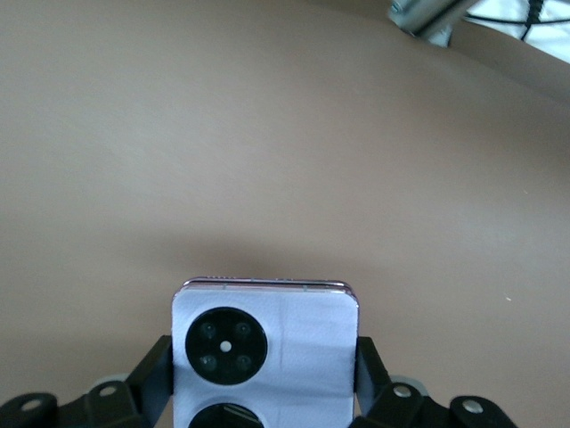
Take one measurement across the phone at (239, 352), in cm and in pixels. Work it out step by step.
Actual span ≈ 7.1 cm
Opposite edges: (173, 352), (354, 352)
Span in pixels = 354 - 173 = 181 px
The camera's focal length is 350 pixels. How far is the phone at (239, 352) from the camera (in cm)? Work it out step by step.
Distance = focal length * actual span / span in pixels = 350 * 7.1 / 181 = 13.7 cm
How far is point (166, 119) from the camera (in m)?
0.33
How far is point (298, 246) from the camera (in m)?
0.36
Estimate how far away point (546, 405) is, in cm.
43.8
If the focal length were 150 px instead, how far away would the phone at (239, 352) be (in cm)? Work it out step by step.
Distance = focal length * actual span / span in pixels = 150 * 7.1 / 181 = 5.9 cm
